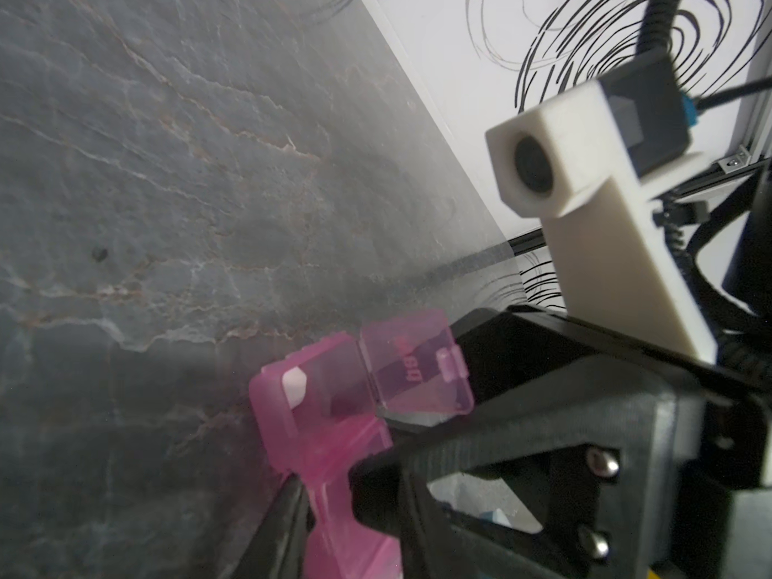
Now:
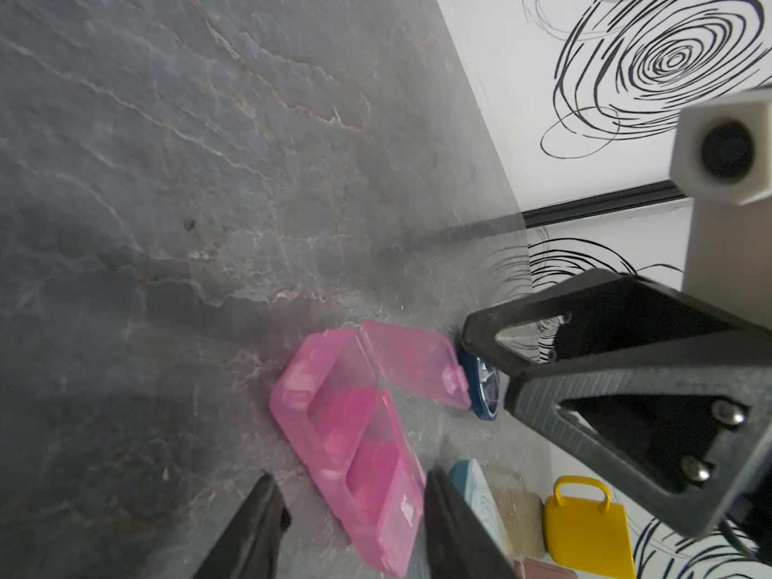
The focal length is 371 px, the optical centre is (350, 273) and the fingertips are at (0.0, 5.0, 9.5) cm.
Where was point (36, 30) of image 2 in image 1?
out of view
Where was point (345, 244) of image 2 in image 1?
[312, 274]
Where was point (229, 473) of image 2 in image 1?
[165, 574]
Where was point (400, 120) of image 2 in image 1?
[364, 151]
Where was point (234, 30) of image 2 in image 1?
[160, 55]
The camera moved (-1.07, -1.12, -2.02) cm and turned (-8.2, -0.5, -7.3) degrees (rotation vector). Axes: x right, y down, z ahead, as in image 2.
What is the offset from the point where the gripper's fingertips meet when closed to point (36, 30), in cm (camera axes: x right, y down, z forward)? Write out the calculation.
In image 1: out of view, so can't triangulate
Estimated depth ~ 8.1 cm
Right of the camera ~ -6.9 cm
Down from the camera ~ -5.0 cm
Offset = (right, down, depth) - fingertips = (-6.9, -5.0, 8.1) - (0.0, 5.0, 9.5) = (-6.9, -10.0, -1.4) cm
Between the fingers? no
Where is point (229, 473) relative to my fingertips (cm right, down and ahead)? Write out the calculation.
In image 1: (165, 574)
Lens distortion: small
Corrected for the turn = (165, 574) rotated by (8.2, 0.5, 7.3) degrees = (156, 471)
Shift in x = 156 - 229 = -73 px
Pixels from centre = 156 - 350 = -194 px
Depth = (focal length * move right - pixels from centre * move ahead) / shift = (371 * (-1.07) - (-194) * (-2.02)) / (-73) = (-396.97 - 391.88) / (-73) = -788.85 / (-73) = 10.8 cm
Right of the camera ~ -3.5 cm
Down from the camera ~ 5.4 cm
Offset = (right, down, depth) - fingertips = (-3.5, 5.4, 10.8) - (0.0, 5.0, 9.5) = (-3.5, 0.4, 1.3) cm
Between the fingers? maybe
